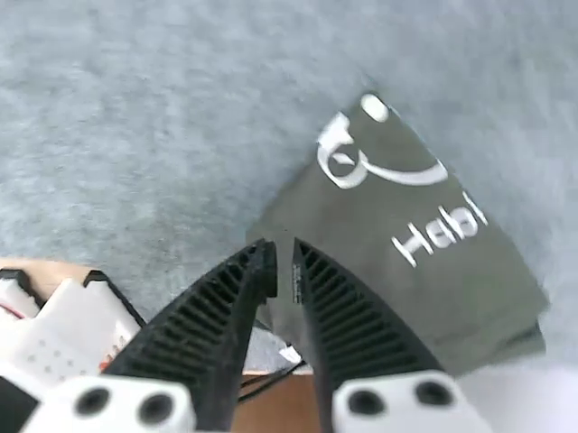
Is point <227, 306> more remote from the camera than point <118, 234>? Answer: No
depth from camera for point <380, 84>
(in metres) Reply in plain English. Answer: Point <380, 84> sits about 0.244 m away.
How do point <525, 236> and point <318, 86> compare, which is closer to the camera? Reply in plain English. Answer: The nearer one is point <318, 86>.
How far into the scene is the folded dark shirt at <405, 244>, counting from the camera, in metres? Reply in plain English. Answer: The camera is 0.254 m from the folded dark shirt at <405, 244>.
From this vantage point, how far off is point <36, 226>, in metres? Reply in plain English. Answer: 0.253 m, roughly.
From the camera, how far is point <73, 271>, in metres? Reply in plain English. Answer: 0.265 m, roughly.
